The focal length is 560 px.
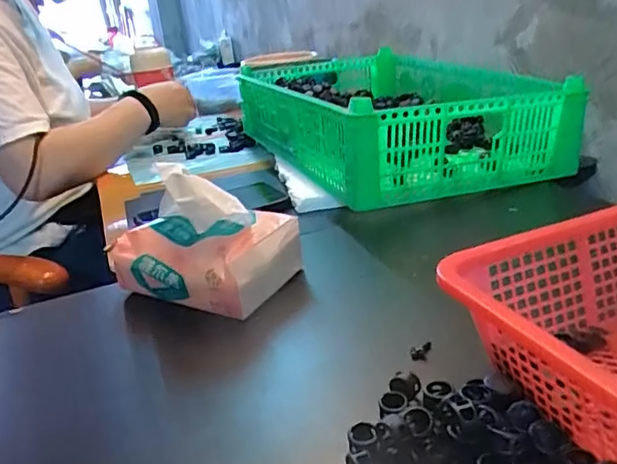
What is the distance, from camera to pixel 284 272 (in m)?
0.465

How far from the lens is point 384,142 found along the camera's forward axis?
1.826 feet

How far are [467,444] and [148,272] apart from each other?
0.286 m

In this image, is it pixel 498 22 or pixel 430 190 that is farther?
pixel 498 22

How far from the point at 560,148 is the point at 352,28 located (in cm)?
73.0

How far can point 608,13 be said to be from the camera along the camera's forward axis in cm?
64.2

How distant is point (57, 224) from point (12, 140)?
22.1cm

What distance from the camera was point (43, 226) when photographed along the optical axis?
0.904 m

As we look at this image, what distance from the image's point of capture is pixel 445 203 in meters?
0.614

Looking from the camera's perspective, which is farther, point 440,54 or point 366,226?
point 440,54

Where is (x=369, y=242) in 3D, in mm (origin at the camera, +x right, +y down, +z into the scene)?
(66, 11, 603)

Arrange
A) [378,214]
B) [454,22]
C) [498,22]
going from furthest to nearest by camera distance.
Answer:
[454,22], [498,22], [378,214]

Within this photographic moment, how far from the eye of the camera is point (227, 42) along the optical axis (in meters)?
2.038

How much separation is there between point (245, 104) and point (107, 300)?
0.525 metres

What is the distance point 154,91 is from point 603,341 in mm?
796

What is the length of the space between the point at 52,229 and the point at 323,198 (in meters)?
0.526

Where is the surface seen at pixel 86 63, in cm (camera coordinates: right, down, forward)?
(-66.7, -50.6, 167.9)

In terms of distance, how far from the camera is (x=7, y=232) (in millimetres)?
864

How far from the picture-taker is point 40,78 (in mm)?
844

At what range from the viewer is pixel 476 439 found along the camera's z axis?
269 millimetres

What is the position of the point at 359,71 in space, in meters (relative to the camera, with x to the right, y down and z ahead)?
(0.092, -0.289, 1.005)

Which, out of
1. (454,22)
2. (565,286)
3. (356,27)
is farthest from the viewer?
(356,27)
